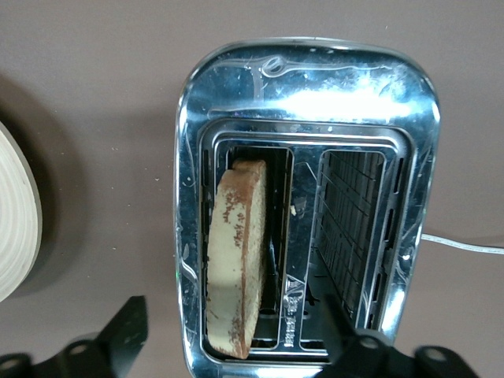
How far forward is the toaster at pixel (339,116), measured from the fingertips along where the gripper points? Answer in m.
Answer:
Roughly 0.009 m
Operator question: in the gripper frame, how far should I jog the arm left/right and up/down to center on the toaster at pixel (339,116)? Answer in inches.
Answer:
2.2 in to the right; 3.9 in up
